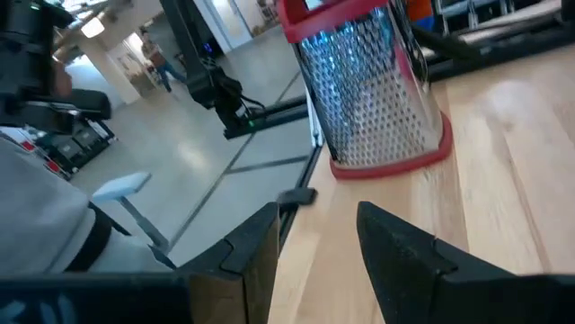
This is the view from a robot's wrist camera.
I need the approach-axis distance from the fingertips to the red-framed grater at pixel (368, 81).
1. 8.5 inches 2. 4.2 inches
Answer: 1
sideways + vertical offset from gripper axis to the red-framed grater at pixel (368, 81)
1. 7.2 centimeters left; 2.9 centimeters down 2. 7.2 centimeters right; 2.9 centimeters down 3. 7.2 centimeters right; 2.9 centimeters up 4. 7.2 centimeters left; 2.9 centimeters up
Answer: 3
